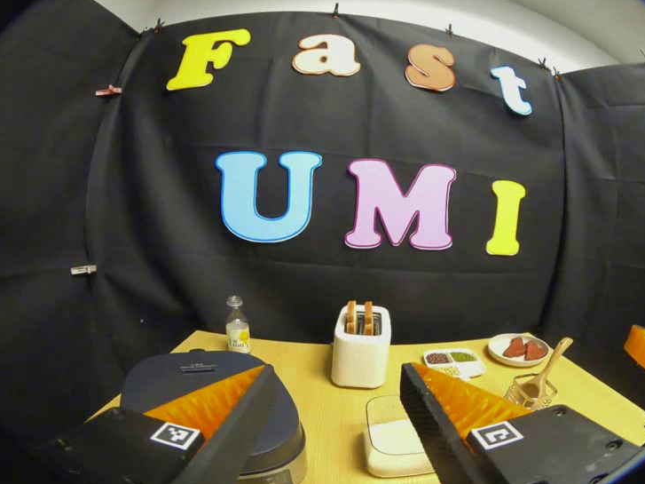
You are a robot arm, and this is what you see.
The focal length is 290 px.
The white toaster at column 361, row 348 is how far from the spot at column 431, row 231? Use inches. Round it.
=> 19
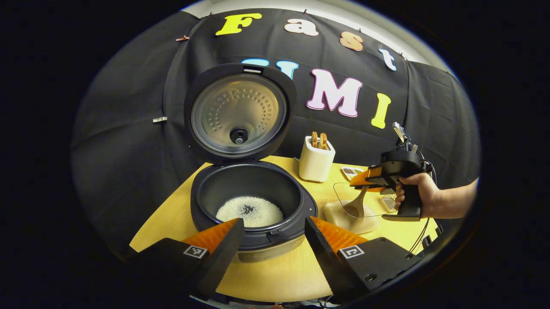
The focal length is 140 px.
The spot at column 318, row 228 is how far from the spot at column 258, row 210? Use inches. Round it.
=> 10
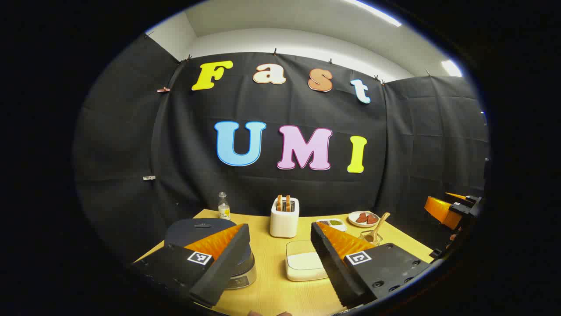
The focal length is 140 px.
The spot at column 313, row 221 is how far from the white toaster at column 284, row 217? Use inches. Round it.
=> 11
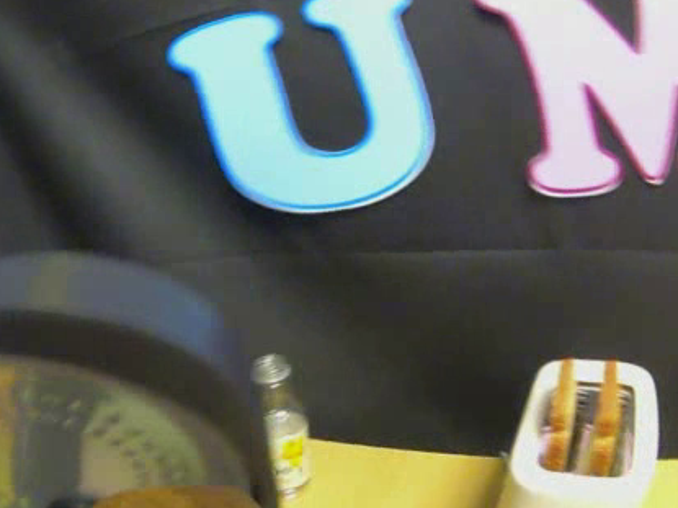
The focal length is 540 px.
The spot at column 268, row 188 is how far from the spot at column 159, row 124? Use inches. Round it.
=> 7
